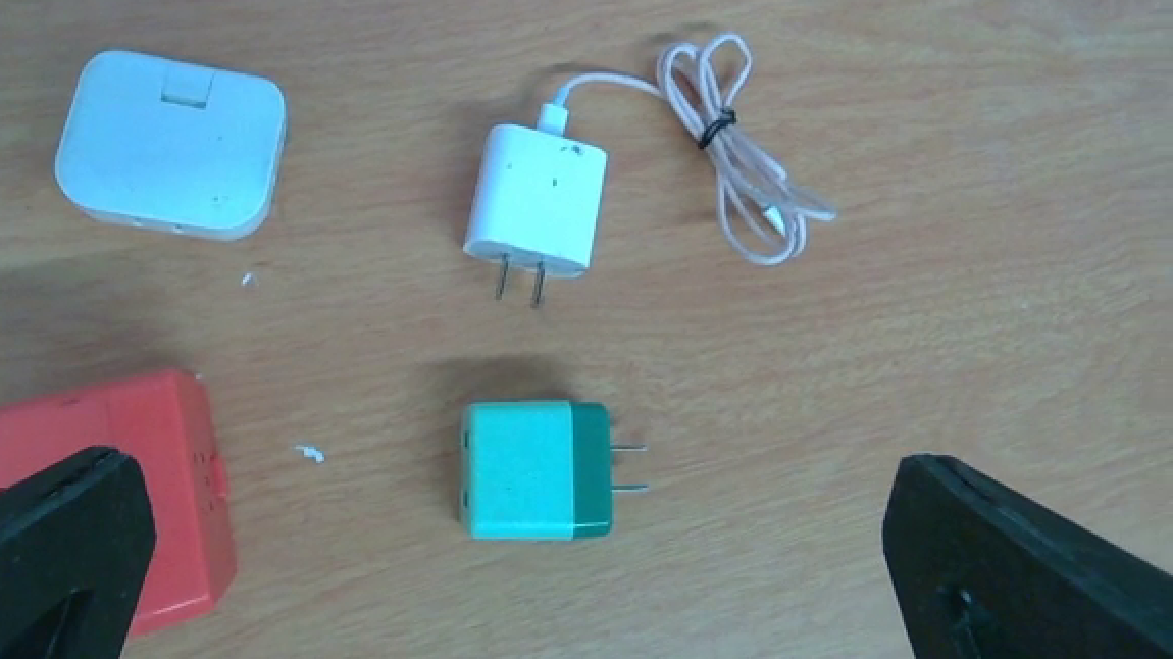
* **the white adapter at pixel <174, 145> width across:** 7 cm.
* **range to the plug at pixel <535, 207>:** 27 cm.
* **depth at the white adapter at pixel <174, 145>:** 25 cm.
